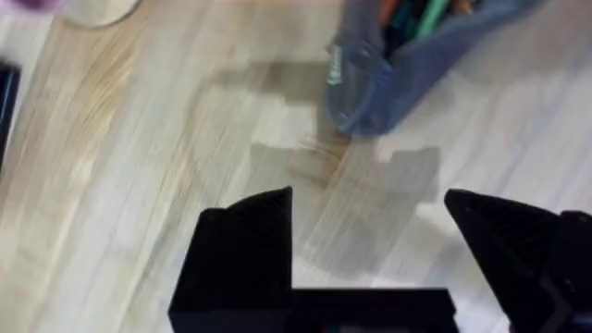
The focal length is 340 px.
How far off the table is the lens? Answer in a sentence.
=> It's 13.4 inches up.
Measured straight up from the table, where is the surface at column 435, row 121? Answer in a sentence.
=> It's 0.0 inches up.
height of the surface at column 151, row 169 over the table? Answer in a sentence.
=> Its height is 0.0 inches.
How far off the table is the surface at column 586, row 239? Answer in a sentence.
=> Its height is 8.7 inches.
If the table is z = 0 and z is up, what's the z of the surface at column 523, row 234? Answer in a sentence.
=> Its height is 8.2 inches.
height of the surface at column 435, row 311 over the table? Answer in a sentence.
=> It's 10.4 inches up.
